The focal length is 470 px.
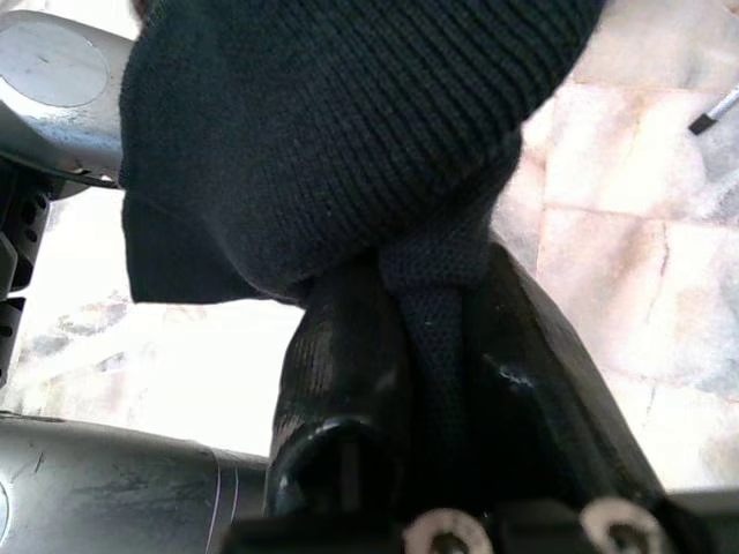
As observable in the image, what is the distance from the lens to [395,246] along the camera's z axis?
0.205ft

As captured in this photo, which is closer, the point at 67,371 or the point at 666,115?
the point at 666,115

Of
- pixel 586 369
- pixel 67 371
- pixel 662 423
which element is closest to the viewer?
pixel 586 369

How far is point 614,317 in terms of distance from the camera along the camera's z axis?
76.1 cm

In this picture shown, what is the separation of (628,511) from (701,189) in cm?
92.6

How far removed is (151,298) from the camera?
0.179 metres

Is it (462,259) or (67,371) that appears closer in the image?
(462,259)

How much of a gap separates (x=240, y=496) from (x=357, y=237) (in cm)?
21.4

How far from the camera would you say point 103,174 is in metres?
0.262

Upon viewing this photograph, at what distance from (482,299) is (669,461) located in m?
0.790

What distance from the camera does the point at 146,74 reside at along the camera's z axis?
97 mm

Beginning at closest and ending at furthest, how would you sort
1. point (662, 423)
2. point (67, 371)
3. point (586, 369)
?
point (586, 369)
point (662, 423)
point (67, 371)

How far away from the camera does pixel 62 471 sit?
200 millimetres

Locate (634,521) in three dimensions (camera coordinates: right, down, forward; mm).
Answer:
(35, 33, 60)

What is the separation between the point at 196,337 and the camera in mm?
1040

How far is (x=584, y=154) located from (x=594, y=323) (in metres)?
0.329

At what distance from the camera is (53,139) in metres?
0.238

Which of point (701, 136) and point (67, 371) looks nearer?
point (701, 136)

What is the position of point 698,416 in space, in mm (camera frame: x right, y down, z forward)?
(484, 214, 679)

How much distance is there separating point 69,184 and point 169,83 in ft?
0.726

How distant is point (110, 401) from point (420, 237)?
120.3 centimetres

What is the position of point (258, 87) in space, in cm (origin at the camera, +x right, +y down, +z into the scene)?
(-1.6, -2.7, 6.9)

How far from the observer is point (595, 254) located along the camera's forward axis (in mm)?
804
